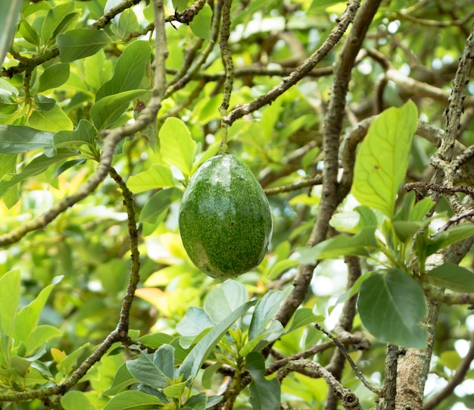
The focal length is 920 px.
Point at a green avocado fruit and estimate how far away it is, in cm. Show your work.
Location: (224, 217)
Opposite edges: (221, 155), (229, 276)
Size in the image = √((229 − 221)² + (276 − 155)²) = 121 px
Physical size ≈ 13.1 cm
Distance = focal length × physical size ÷ size in the image = 920 × 13.1 ÷ 121 = 99.6 cm
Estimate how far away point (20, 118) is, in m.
1.103
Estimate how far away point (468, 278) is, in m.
0.850
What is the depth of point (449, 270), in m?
0.849
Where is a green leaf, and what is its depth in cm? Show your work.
Location: (384, 158)
Opposite edges: (369, 205), (406, 102)
Size in the image = √((406 − 369)² + (205 − 102)²) = 109 px
Physical size ≈ 9.6 cm
Distance = focal length × physical size ÷ size in the image = 920 × 9.6 ÷ 109 = 81.0 cm
